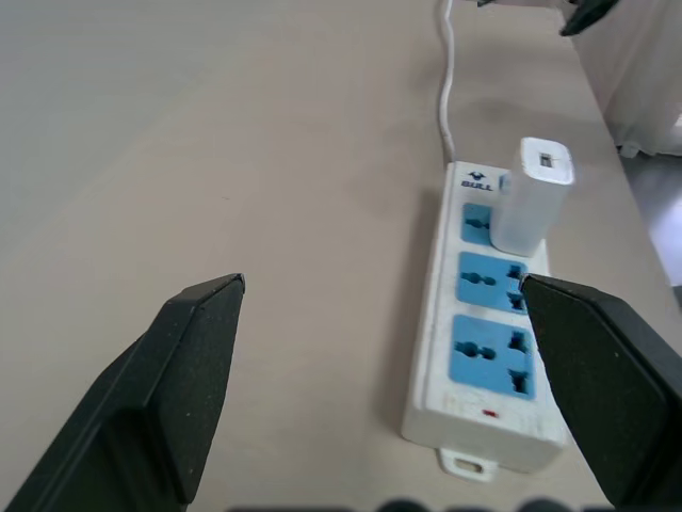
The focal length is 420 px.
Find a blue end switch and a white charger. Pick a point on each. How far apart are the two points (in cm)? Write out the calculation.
Blue end switch: pixel (491, 357), depth ≈ 17.5 cm
White charger: pixel (538, 181), depth ≈ 18.4 cm
Gap in the image plane ≈ 7.9 cm
Depth gap = 18.4 - 17.5 = 0.9 cm
Straight-line distance = √(gap in the image plane² + depth gap²) = √(7.9² + 0.9²) = 8.0 cm
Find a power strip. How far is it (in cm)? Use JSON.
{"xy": [482, 405], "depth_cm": 16.0}
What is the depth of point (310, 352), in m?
0.205
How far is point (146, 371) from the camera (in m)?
0.062
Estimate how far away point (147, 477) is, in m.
0.063
